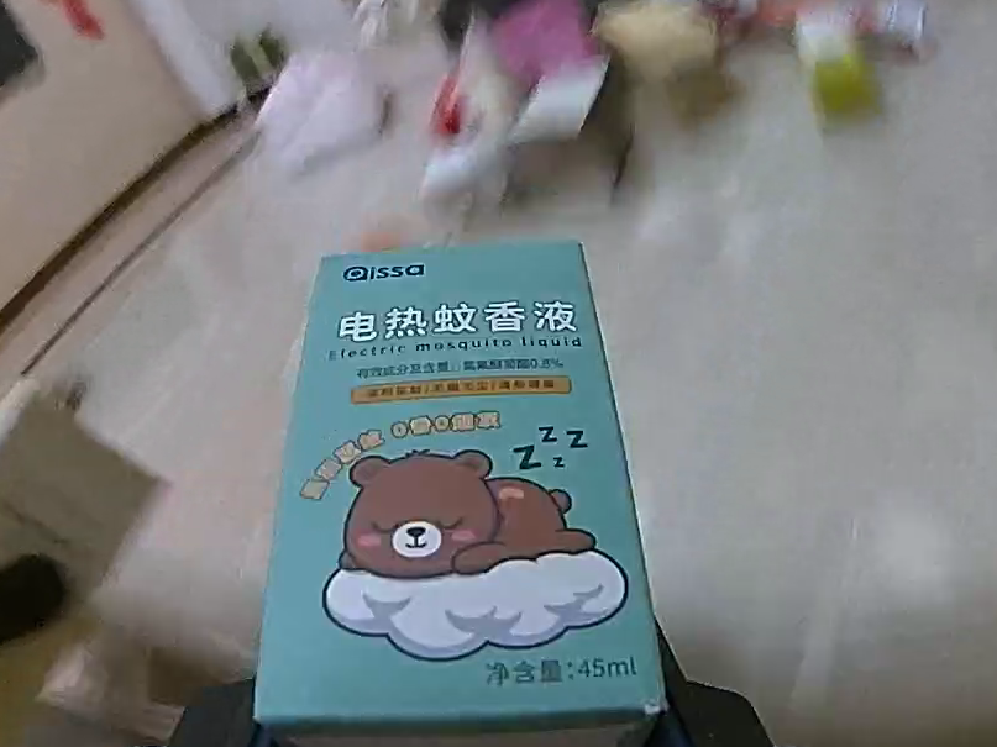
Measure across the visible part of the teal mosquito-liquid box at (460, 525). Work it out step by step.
Physical size: about 4.6 cm
Edges: (274, 536), (634, 515)
Apparent size = sqrt((634 - 274)^2 + (536 - 515)^2) = 361 px
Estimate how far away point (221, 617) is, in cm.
24.5
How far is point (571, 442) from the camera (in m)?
0.10
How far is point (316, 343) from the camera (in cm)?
11.9
